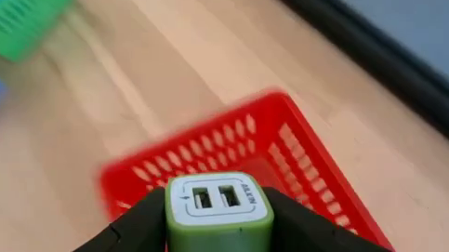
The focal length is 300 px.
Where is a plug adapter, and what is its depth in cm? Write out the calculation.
Pixel: (218, 207)
Opposite edges: (168, 248), (269, 243)
Apparent size = sqrt((269 - 168)**2 + (248 - 243)**2) = 101 px
Real size ~ 3.0 cm
Distance from the camera = focal length * real size / apparent size = 300 * 3.0 / 101 = 8.9 cm
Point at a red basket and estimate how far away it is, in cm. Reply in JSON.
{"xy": [259, 141], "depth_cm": 19.6}
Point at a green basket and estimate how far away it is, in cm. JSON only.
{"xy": [14, 25], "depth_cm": 24.7}
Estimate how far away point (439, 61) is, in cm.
22.3
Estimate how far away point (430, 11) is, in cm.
24.2
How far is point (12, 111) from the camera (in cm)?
25.4
